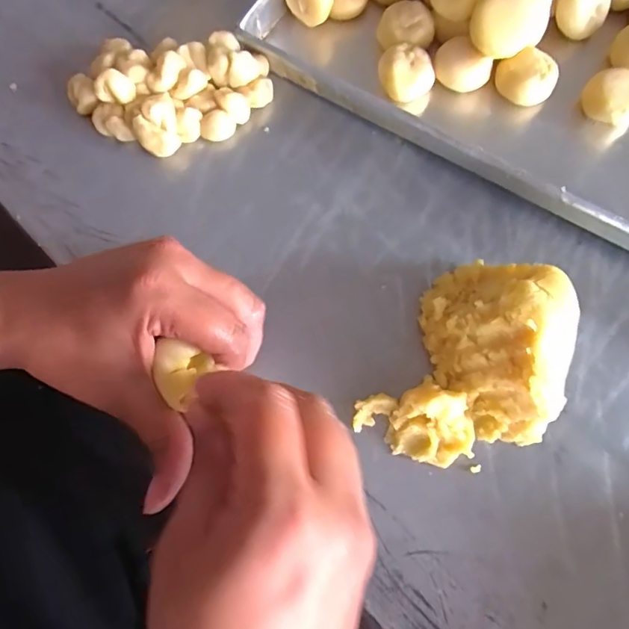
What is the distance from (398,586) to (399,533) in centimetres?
2.5

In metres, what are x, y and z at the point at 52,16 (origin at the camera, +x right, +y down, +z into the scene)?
(-0.207, -0.235, 0.376)

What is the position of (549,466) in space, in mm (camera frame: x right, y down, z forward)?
(132, 86, 268)

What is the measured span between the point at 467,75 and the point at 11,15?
35.9 cm

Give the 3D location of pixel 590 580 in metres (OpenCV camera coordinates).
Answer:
(0.145, 0.140, 0.251)

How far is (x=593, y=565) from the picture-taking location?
253mm

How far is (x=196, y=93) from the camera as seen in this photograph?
331mm

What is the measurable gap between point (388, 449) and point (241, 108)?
0.25 metres

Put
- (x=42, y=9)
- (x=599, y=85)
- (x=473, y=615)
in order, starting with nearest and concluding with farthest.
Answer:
(x=473, y=615), (x=599, y=85), (x=42, y=9)

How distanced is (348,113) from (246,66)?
0.254 ft

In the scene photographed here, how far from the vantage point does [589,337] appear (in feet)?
0.95

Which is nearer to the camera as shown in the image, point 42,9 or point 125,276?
point 125,276

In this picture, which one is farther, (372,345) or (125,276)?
(372,345)

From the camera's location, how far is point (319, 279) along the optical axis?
1.006 ft

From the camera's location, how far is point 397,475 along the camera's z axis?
26.8cm

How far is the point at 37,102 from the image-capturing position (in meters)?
0.35

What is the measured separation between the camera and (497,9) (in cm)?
30.5

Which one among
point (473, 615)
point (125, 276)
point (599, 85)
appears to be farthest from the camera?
point (599, 85)

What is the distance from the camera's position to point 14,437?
368 mm

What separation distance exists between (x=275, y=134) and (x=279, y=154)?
0.02m

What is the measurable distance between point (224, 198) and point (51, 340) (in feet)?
0.48

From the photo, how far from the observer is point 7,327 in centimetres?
22.5

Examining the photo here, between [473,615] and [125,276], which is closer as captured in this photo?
[125,276]
